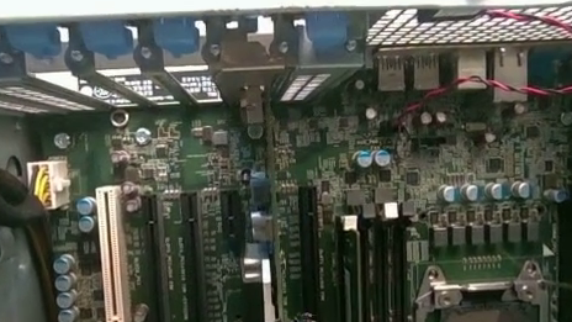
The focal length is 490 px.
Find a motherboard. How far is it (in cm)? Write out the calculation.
Pixel: (377, 220)
Edge pixels: (51, 227), (559, 242)
Span in pixels = √((559 - 51)² + (242 - 227)²) = 508 px
Actual span ≈ 27.6 cm
Depth = focal length × actual span / span in pixels = 490 × 27.6 / 508 = 26.6 cm
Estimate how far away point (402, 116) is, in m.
0.234
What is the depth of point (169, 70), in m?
0.153
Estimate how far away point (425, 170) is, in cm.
26.1
